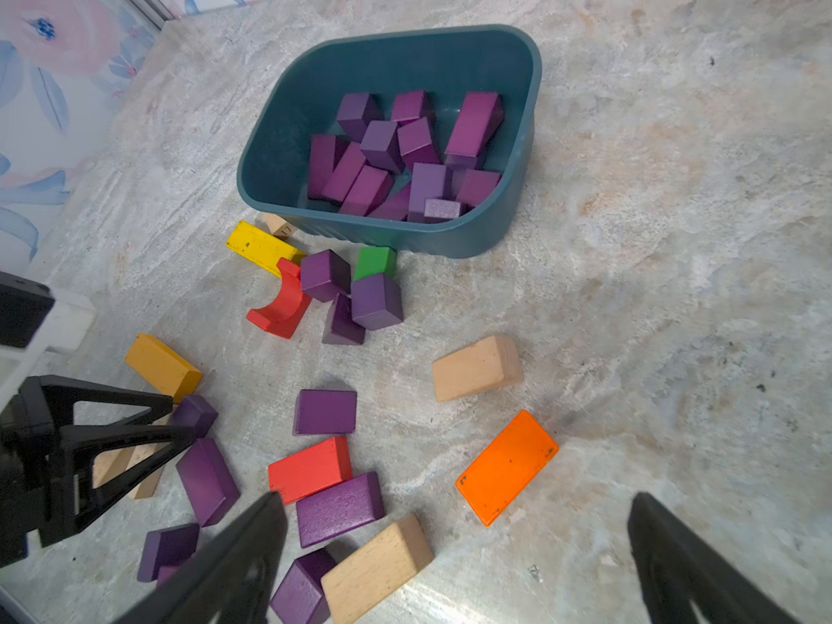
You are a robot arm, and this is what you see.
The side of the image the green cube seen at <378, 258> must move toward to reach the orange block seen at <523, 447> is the right.
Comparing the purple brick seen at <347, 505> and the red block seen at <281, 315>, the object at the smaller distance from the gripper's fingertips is the purple brick.
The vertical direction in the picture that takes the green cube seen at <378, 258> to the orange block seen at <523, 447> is down.
